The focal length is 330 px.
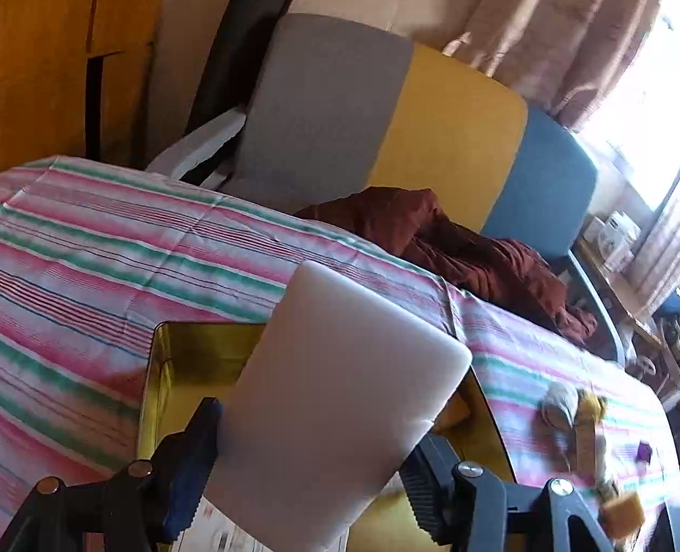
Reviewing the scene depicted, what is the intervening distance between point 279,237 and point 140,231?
179 mm

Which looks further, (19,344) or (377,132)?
(377,132)

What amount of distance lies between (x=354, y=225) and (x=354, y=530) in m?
0.446

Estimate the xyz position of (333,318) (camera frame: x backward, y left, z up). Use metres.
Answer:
(-0.093, 0.002, -0.012)

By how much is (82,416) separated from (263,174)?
83.3 cm

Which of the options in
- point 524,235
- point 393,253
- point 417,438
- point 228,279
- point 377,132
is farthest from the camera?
point 524,235

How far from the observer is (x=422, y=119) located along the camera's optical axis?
0.826m

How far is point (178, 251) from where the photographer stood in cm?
35.0

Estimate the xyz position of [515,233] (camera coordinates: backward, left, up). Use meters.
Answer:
(-0.955, -0.560, 0.148)

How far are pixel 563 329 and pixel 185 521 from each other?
0.740m

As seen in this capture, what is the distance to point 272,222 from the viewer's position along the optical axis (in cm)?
44.4

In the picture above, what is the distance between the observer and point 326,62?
77.1 cm

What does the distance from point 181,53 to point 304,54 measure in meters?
0.548

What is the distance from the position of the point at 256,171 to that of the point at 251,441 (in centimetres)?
91.6

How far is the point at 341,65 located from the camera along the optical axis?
77.4 cm

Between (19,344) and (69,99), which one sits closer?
(19,344)

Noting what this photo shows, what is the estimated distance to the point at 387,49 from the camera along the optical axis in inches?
29.74

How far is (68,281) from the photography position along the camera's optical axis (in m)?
0.266

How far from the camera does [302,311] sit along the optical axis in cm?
9.5

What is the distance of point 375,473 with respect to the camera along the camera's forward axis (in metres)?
0.084

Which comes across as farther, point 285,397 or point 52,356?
point 52,356

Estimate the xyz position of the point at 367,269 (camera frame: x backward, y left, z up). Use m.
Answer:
(-0.434, -0.035, 0.009)

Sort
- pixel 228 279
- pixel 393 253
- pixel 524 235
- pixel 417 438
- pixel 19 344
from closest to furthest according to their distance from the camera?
1. pixel 417 438
2. pixel 19 344
3. pixel 228 279
4. pixel 393 253
5. pixel 524 235
